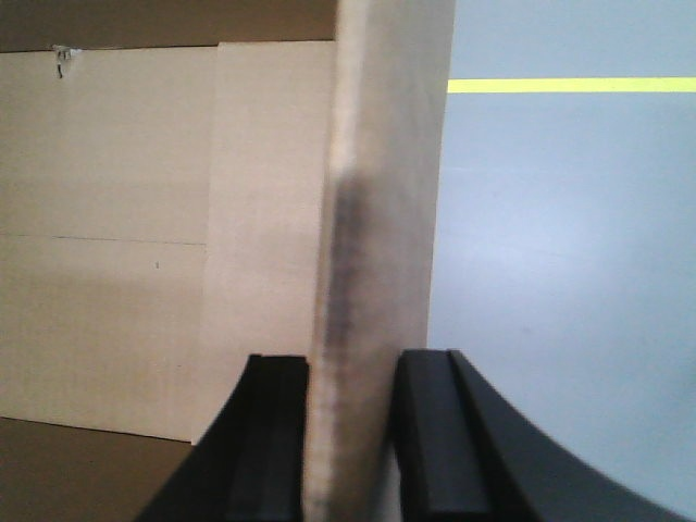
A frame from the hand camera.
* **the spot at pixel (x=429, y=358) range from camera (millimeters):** 103
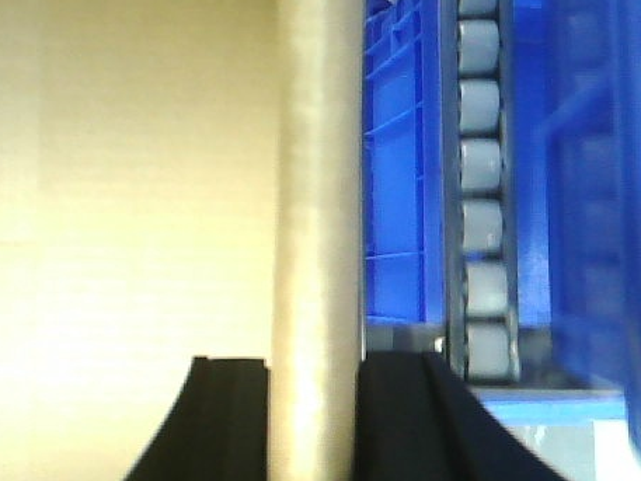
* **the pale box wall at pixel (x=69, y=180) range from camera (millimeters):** 317
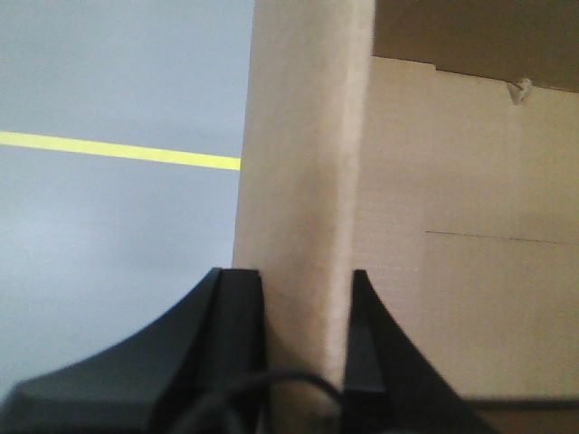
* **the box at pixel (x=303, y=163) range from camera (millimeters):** 90
